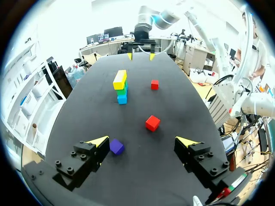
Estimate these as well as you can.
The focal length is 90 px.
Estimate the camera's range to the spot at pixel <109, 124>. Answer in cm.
Approx. 27.9 centimetres.
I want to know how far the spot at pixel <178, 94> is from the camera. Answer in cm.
Approx. 36.7 centimetres.
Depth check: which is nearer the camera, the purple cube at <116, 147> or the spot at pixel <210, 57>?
The purple cube at <116, 147>.
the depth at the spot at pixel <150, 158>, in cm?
Approx. 20.6 centimetres.
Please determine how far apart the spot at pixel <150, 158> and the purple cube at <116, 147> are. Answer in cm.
Approx. 9.2 centimetres.
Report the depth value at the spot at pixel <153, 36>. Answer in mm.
Approx. 2080 millimetres.
